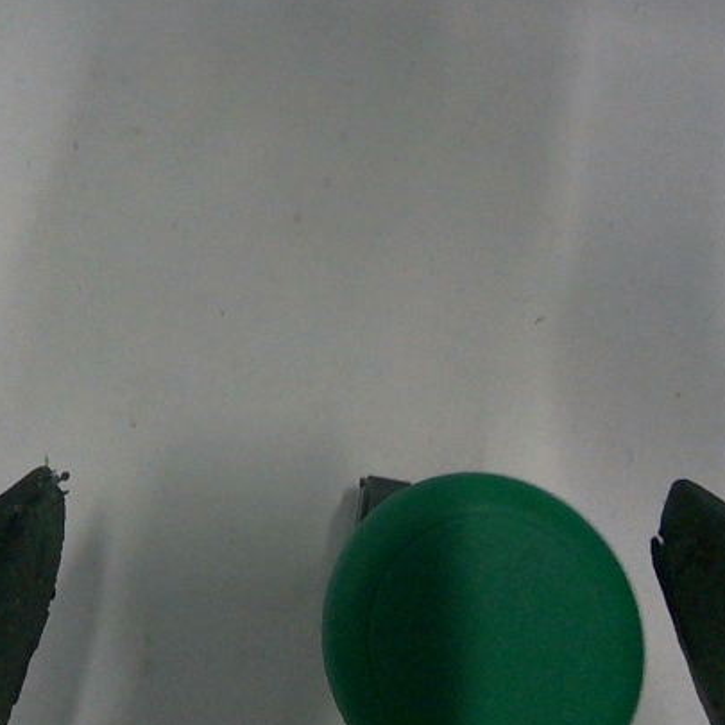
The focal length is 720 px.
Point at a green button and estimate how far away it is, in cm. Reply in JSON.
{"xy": [484, 622], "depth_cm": 8.0}
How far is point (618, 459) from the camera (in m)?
0.165
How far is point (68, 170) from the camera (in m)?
0.183
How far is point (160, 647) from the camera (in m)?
0.154
